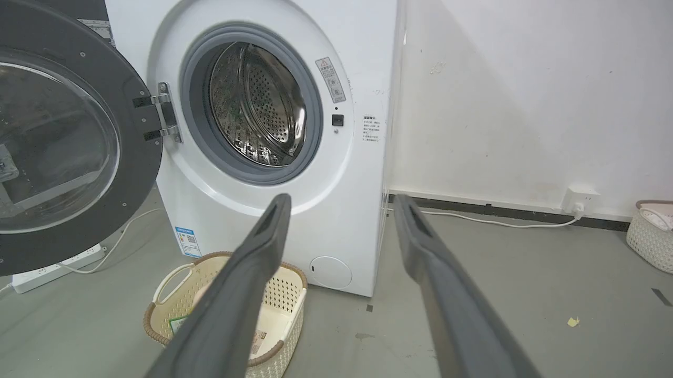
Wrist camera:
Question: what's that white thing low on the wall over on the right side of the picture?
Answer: it's a wall socket with a plug in it.

Question: Depth check: is the spot at pixel [538, 112] in front of the spot at pixel [363, 181] from the camera's point of view? Answer yes or no.
Answer: no

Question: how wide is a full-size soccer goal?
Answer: 24 feet, about 7.32 m

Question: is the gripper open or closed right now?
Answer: the gripper is open.

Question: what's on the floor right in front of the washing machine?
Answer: a cream basket with a brown rim

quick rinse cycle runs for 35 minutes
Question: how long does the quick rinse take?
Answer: 35 minutes

